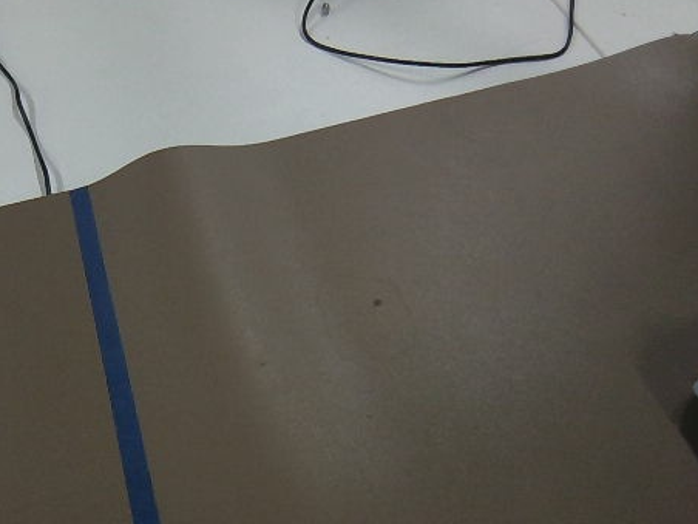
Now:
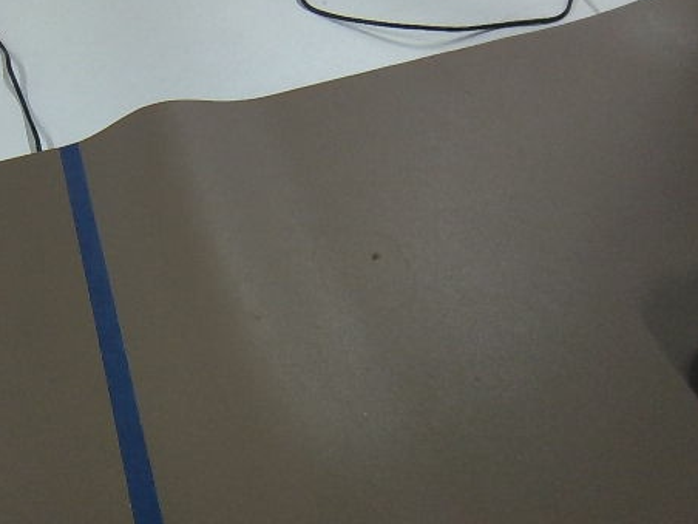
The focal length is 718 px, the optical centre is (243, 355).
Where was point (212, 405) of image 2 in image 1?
[217, 451]
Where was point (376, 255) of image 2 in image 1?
[377, 302]
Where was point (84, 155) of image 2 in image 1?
[93, 199]
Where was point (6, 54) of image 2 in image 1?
[16, 88]
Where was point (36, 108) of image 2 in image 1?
[45, 143]
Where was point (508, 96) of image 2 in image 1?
[507, 143]
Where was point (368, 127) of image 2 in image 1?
[370, 173]
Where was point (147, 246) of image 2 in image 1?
[154, 291]
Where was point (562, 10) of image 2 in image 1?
[562, 45]
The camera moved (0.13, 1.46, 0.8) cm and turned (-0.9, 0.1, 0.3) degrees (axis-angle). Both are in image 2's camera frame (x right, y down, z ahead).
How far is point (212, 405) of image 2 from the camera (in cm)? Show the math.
Match in image 1: (217, 451)
Lens distortion: small
With the camera's turn undone = (217, 451) rotated by (0.9, -0.1, -0.3) degrees = (216, 440)
Disparity in y = 440 - 405 = 35 px
Pixels from centre = 440 - 355 = 85 px
Depth = (focal length * move down - pixels from centre * move ahead) / disparity = (718 * 1.46 - 85 * 0.8) / 35 = (1048.28 - 68) / 35 = 980.28 / 35 = 28.0 cm
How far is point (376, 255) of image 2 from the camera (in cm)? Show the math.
Match in image 1: (377, 302)
Lens distortion: small
With the camera's turn undone = (377, 302) rotated by (0.9, -0.1, -0.3) degrees = (376, 290)
Disparity in y = 290 - 255 = 35 px
Pixels from centre = 290 - 355 = -65 px
Depth = (focal length * move down - pixels from centre * move ahead) / disparity = (718 * 1.46 - (-65) * 0.8) / 35 = (1048.28 - (-52)) / 35 = 1100.28 / 35 = 31.4 cm
